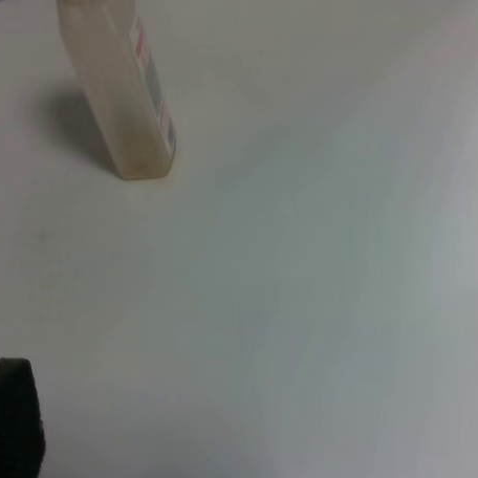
Left or right: where is the bottle at x=123, y=95 relative to the jaws?
Answer: left
Tell me the along-axis distance from the gripper's tips to the bottle at x=123, y=95.
Answer: 0.352 m
